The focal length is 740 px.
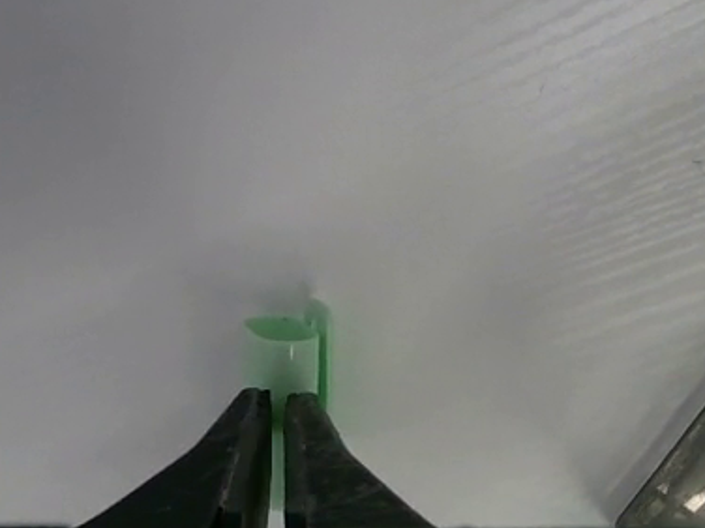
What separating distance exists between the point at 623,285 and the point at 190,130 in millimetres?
99

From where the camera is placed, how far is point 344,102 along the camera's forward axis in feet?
0.52

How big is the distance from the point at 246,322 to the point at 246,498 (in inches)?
2.10

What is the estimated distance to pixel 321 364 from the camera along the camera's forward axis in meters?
0.17

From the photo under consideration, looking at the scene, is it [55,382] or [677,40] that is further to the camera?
[55,382]

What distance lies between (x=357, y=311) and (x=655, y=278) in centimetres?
6.3

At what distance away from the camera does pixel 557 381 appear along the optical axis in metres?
0.16

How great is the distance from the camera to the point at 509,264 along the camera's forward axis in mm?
159

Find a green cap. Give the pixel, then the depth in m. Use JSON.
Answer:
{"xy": [289, 352], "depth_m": 0.143}

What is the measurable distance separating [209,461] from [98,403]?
87 mm

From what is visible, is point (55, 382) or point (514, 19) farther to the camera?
point (55, 382)

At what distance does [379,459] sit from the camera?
0.17 metres

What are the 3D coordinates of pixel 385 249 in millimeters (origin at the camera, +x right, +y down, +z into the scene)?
(7, -3, 162)

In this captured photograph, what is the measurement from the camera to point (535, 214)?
157mm

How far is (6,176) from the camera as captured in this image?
17.0 centimetres

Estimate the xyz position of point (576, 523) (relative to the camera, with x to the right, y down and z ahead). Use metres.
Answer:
(0.051, 0.059, 0.165)

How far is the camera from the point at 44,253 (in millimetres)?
172
